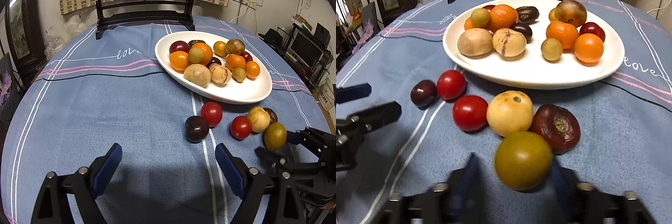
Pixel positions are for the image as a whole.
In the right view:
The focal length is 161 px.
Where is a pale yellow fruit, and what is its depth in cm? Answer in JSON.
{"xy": [509, 112], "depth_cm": 11.5}
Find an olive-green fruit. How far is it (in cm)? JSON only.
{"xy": [523, 160], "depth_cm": 9.1}
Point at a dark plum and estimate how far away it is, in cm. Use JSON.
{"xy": [423, 92], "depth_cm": 14.5}
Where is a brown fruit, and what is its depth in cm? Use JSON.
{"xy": [558, 128], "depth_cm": 12.1}
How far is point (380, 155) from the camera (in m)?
0.125
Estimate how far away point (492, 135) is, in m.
0.140
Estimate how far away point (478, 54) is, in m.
0.183
